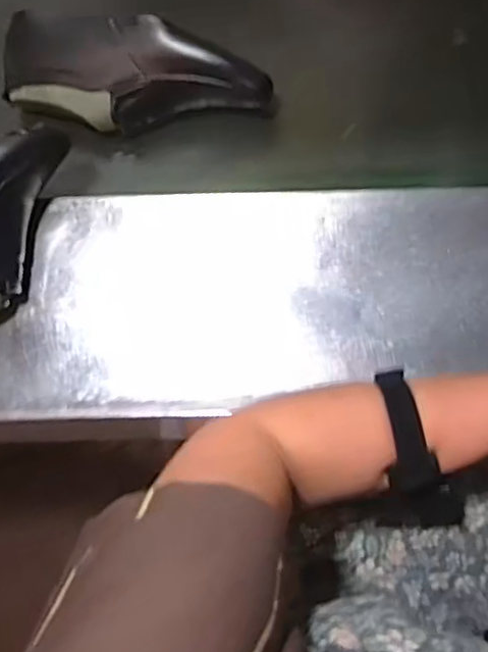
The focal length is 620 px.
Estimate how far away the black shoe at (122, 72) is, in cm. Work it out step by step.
Edges: (3, 72), (272, 80)
True span across the line of sight ≈ 28.7 cm
Span in pixels = √((272 − 3)² + (80 − 72)²) = 269 px
Distance = focal length × true span ÷ span in pixels = 620 × 28.7 ÷ 269 = 66.1 cm
